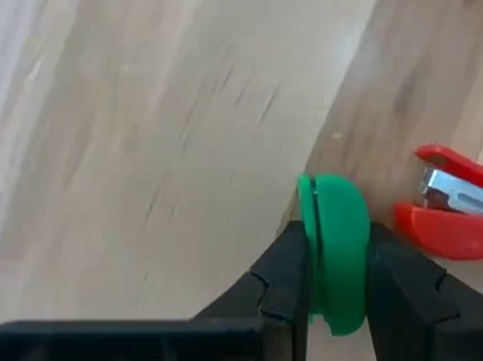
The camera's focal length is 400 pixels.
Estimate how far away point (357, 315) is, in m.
0.091
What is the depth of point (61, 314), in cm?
10.9
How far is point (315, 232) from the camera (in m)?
0.093
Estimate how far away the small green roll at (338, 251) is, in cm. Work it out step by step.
True size ≈ 3.8 cm
Endpoints: (330, 173), (347, 334)
Apparent size = √((347 - 330)² + (334 - 173)²) = 162 px
Distance = focal length · true size / apparent size = 400 · 3.8 / 162 = 9.4 cm
